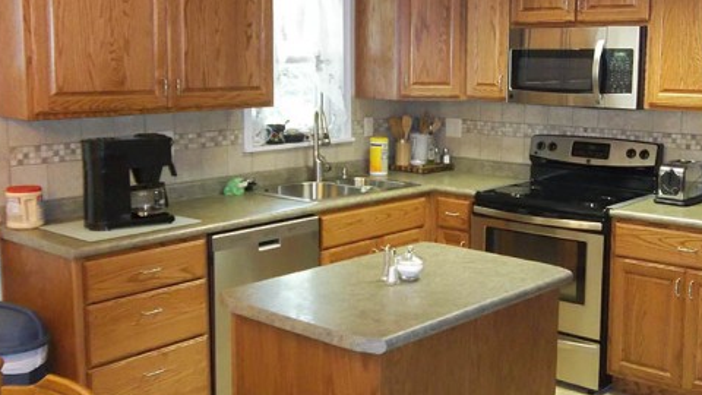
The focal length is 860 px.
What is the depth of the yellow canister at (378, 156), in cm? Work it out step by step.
Endpoints: (379, 136), (379, 176)
Actual span ≈ 23.2 cm
Span in pixels = 176 − 136 = 40 px
Distance from the camera = focal length × actual span / span in pixels = 860 × 23.2 / 40 = 498.8 cm
